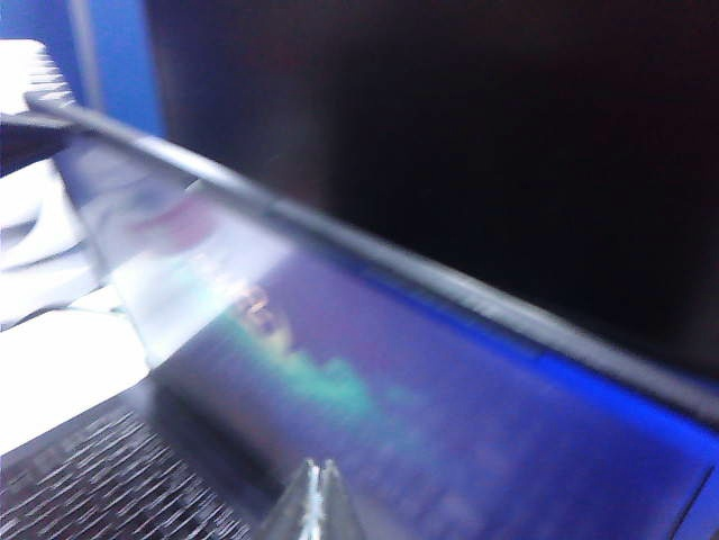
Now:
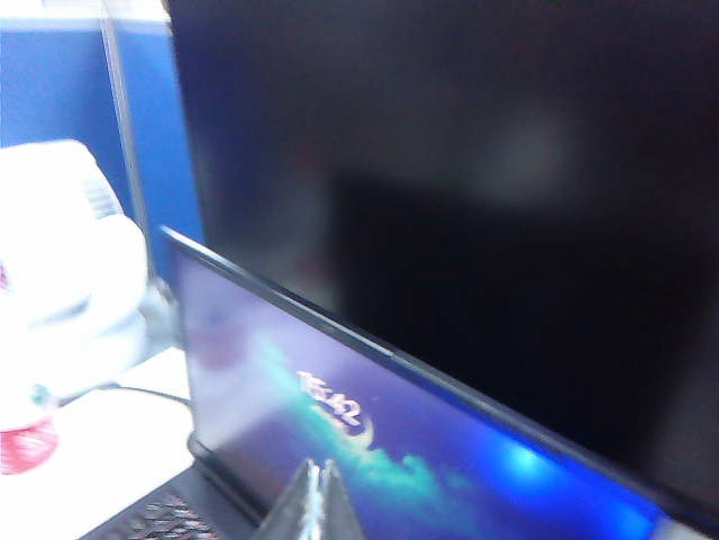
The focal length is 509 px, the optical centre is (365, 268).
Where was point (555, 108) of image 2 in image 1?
out of view
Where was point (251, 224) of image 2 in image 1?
[210, 103]
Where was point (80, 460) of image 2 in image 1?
[16, 381]
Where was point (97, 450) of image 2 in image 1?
[36, 371]
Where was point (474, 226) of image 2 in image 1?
[477, 48]
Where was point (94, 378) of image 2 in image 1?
[41, 306]
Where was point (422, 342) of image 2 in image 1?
[411, 221]
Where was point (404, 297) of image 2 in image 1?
[390, 165]
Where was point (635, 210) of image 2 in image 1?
out of view
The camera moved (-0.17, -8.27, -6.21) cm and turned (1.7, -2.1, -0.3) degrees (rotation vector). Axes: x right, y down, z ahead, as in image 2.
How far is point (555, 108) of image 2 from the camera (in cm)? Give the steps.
Match in image 1: out of view, so can't triangulate
Depth by eye ≈ 27.7 cm
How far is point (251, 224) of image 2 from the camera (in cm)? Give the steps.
Match in image 1: (210, 103)
Lens distortion: small
Without the rotation = (210, 103) rotated by (-1.7, 2.1, 0.3) degrees = (232, 120)
Parallax in y = 120 - 224 = -104 px
Pixels from centre = 120 - 268 = -148 px
Depth = (focal length * move down - pixels from centre * move ahead) / parallax = (509 * (-8.27) - (-148) * (-6.21)) / (-104) = (-4209.43 - 919.08) / (-104) = -5128.51 / (-104) = 49.3 cm
